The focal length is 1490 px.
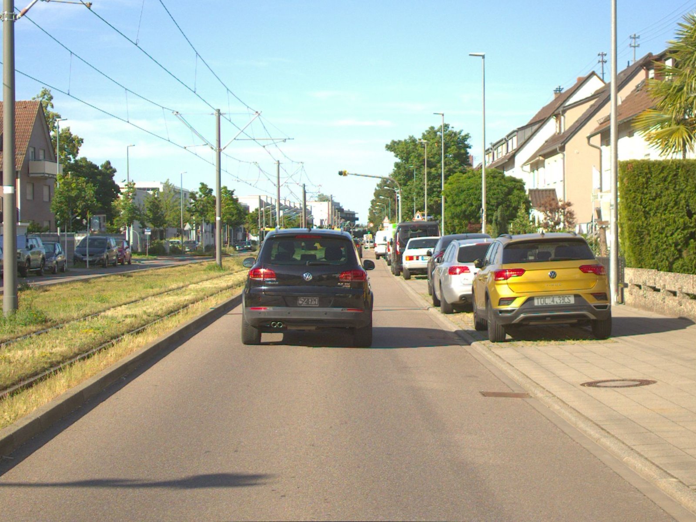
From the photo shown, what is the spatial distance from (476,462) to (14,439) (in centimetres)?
319

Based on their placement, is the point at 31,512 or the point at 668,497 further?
the point at 668,497

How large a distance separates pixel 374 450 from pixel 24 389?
4707 mm

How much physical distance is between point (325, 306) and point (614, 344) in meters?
4.01

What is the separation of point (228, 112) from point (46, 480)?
57.3m

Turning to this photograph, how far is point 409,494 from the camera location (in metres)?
8.94

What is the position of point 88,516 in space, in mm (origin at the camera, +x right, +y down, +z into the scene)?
(-1435, 1398, 8212)

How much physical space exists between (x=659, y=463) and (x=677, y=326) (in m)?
13.2

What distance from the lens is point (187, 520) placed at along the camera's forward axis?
8058 millimetres

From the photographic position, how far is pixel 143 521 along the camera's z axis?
8.04m

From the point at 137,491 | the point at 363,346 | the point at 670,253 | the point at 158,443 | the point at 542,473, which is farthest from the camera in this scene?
the point at 670,253

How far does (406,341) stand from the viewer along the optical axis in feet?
72.9

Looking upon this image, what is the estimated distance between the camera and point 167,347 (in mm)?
18892

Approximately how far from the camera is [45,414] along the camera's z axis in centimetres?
1165

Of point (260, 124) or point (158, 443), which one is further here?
point (260, 124)

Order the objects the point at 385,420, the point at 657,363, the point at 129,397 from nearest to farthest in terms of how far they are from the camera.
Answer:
the point at 385,420 < the point at 129,397 < the point at 657,363

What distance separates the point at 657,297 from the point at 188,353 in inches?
455

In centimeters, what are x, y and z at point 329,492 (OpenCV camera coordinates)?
(-11, 139, 903)

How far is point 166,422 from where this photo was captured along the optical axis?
12123 millimetres

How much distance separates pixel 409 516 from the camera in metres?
8.36

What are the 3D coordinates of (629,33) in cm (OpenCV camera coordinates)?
(557, -448, 2958)

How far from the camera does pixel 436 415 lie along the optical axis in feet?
42.8

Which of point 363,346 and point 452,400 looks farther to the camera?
point 363,346
